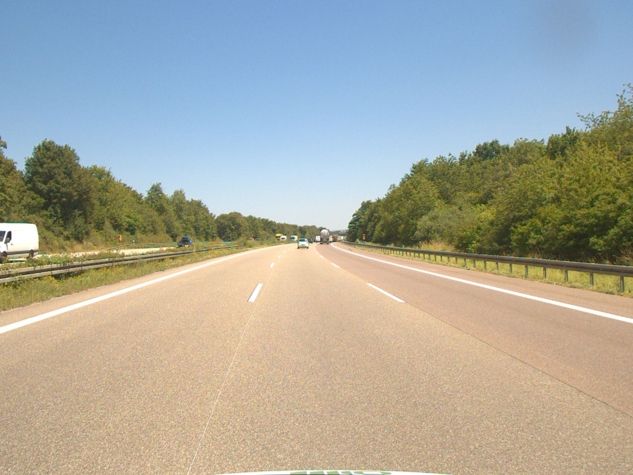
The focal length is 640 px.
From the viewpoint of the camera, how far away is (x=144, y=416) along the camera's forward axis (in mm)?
5523

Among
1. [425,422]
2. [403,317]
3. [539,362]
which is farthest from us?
[403,317]

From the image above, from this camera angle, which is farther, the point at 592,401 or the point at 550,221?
the point at 550,221

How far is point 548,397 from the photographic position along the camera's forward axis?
6349 millimetres

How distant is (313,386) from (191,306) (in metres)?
8.52

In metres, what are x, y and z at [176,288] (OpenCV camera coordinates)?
(-4.38, 1.53, 19.89)

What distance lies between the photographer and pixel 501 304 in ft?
50.5

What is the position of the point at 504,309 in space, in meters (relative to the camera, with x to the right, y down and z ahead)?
(4.17, 1.53, 14.26)

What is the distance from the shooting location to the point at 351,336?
1028cm

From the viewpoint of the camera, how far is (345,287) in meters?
21.0

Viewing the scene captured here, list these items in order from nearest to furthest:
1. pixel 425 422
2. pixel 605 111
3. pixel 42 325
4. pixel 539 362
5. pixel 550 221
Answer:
pixel 425 422
pixel 539 362
pixel 42 325
pixel 550 221
pixel 605 111

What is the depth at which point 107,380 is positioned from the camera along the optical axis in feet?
23.1

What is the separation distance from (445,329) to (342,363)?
355 cm

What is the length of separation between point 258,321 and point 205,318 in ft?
3.68

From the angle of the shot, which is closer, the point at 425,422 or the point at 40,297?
the point at 425,422

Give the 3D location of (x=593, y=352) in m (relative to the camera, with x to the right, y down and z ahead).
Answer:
(3.80, 1.51, 8.85)

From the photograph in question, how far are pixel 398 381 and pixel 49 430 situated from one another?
3.59 m

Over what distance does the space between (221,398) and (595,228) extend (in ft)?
93.6

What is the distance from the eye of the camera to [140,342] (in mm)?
9653

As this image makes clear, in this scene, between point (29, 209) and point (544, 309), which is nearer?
point (544, 309)

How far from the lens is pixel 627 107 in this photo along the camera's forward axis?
39.9 meters

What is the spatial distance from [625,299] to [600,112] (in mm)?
29165

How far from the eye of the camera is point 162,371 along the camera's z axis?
7.46m
